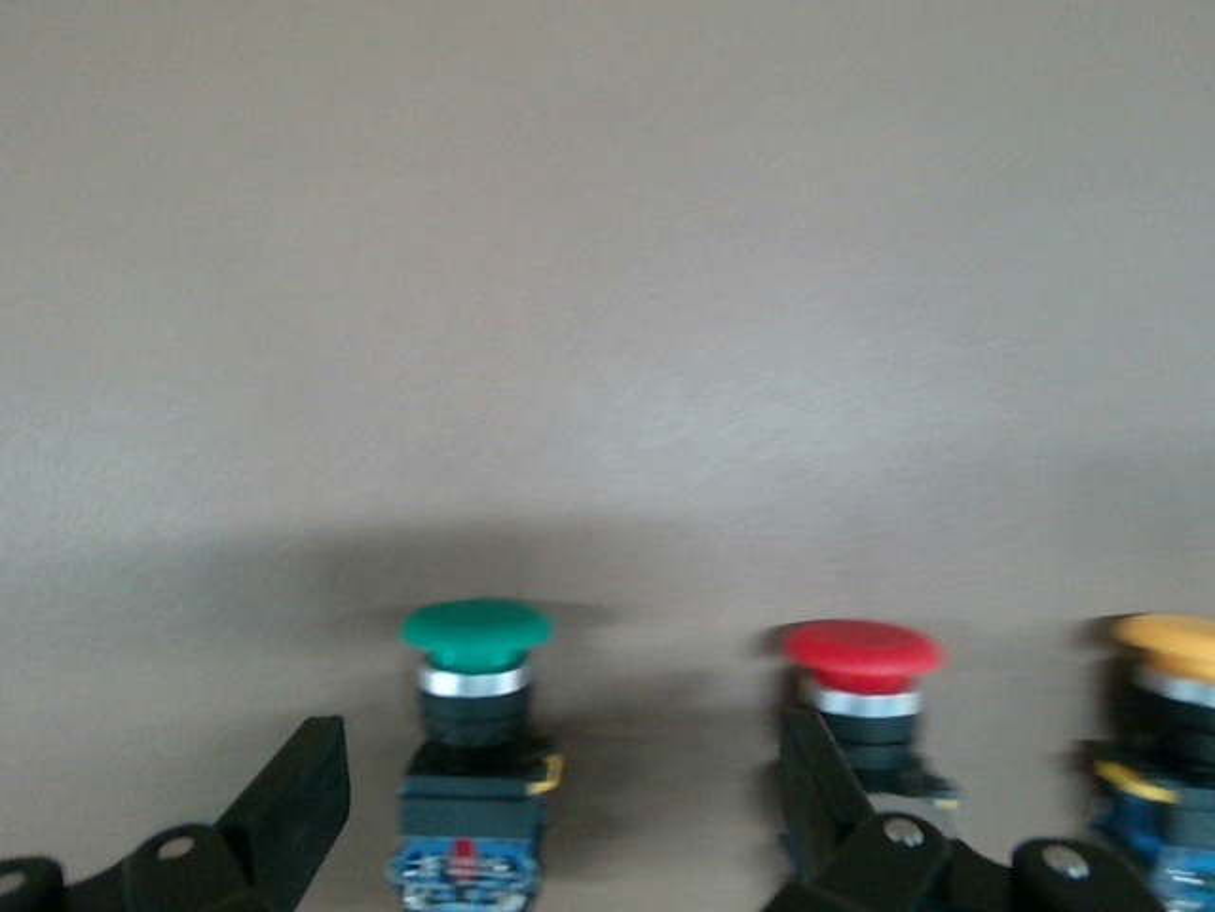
**Question:** If a reach ended at the green-capped button located at [475, 635] instead of the red button located at [859, 656], which way must the arm go to fix it, left or right?
**Answer:** right

**Question:** To swap the red button located at [859, 656] and the green-capped button located at [475, 635], which way should someone at the camera slide the red button located at [859, 656], right or left?
**Answer:** left

